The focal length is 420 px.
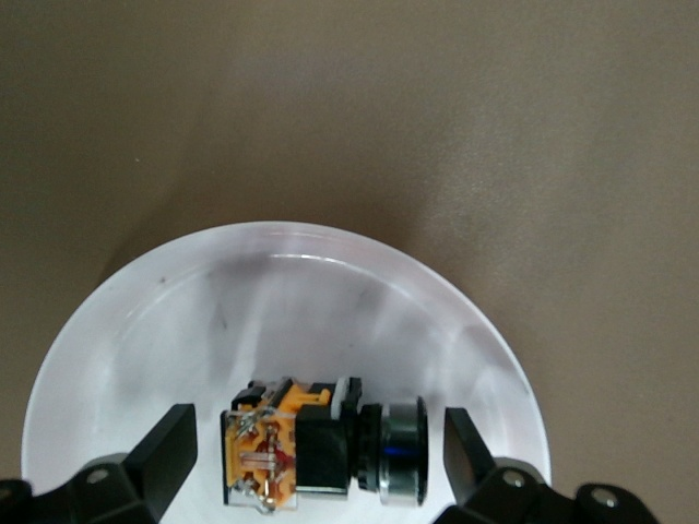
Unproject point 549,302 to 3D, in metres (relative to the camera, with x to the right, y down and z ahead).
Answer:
(0.073, 0.014, 0.155)

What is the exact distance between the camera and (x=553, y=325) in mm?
156

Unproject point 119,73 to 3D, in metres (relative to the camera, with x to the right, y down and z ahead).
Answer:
(-0.085, -0.070, 0.153)

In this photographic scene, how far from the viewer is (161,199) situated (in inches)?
6.20

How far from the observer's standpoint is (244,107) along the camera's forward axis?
6.00 inches

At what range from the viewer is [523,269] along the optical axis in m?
0.15

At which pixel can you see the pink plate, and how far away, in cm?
(153,329), 15.6 cm

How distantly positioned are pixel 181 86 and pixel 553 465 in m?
0.20

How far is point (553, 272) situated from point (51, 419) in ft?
0.63

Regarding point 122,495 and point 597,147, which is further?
point 597,147

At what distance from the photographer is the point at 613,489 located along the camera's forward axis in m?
0.10

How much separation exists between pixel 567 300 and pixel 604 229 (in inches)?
1.13

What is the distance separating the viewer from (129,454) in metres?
0.12

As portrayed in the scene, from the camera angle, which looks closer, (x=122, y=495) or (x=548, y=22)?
(x=122, y=495)

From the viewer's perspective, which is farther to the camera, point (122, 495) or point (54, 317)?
point (54, 317)

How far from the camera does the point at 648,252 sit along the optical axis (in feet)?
0.50

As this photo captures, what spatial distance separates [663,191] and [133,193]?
0.19 meters

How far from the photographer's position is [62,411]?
6.10 inches
